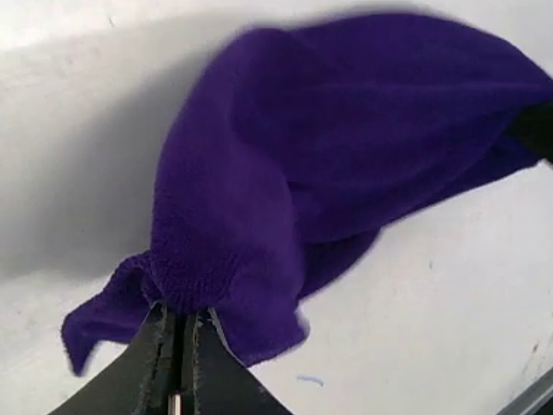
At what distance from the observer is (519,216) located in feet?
1.68

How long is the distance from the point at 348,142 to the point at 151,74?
11.6 cm

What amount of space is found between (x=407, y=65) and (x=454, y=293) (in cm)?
22.7

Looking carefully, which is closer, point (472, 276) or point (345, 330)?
point (345, 330)

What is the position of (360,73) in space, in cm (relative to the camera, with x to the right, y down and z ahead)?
(4.3, -7.0, 30.7)

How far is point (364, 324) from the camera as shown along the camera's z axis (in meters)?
0.42

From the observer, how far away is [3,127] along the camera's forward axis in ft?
0.90

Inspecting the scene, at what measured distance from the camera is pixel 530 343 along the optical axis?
53.8cm

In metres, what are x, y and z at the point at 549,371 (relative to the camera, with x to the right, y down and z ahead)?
(0.253, 0.153, 0.559)

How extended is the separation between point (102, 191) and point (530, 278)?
0.39 meters

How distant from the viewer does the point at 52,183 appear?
0.29 m

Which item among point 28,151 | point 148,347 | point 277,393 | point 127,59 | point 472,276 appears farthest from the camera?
point 472,276

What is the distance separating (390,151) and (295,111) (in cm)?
5.2

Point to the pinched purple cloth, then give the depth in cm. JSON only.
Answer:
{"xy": [328, 146], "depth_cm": 29.1}

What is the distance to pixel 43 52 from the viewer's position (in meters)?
0.28

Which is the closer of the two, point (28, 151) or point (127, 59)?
point (28, 151)

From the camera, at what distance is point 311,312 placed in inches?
15.51

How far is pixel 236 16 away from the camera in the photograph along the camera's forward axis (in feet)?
1.12
